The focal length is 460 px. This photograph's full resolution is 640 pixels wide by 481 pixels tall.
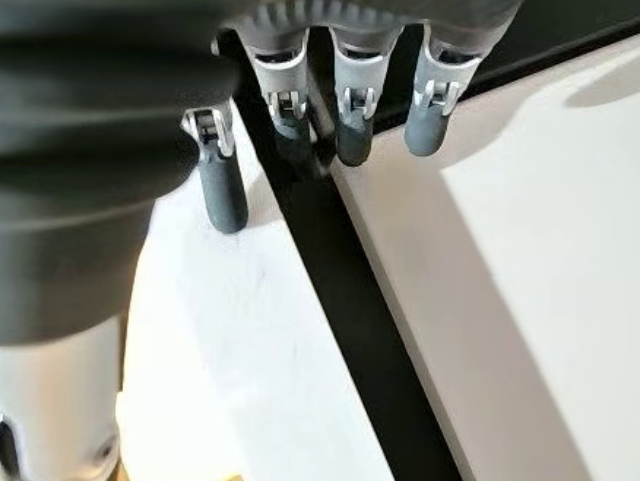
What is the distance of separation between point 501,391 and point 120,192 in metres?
0.176

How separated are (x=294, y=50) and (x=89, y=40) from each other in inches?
3.72

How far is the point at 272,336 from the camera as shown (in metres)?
0.162

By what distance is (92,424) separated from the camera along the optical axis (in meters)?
0.072

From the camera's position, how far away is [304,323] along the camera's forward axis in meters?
0.166

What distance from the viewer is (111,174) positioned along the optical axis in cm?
5.5

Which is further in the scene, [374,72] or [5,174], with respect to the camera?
[374,72]

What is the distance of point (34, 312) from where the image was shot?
58 mm

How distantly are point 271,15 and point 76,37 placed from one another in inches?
1.66

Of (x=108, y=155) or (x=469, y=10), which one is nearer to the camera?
(x=108, y=155)

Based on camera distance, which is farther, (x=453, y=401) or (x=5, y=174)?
(x=453, y=401)

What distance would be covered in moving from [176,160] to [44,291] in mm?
24

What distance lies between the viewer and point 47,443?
0.067 m

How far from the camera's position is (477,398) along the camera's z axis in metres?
0.184

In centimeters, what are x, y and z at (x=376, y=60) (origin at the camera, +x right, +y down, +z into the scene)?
(1.7, -5.5, 14.7)

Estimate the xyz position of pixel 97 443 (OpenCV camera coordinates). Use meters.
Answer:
(-0.038, 0.035, 0.075)

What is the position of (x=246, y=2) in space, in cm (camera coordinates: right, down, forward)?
(-0.9, -3.0, 6.1)

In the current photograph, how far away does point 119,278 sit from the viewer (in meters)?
0.065

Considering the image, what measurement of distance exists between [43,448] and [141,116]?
5.3cm

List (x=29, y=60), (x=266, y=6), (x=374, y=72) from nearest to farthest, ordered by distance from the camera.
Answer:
(x=29, y=60), (x=266, y=6), (x=374, y=72)

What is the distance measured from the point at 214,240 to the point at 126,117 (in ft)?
0.350

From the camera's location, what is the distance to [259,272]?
16.6 centimetres

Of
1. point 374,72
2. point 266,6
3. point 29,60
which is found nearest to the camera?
point 29,60
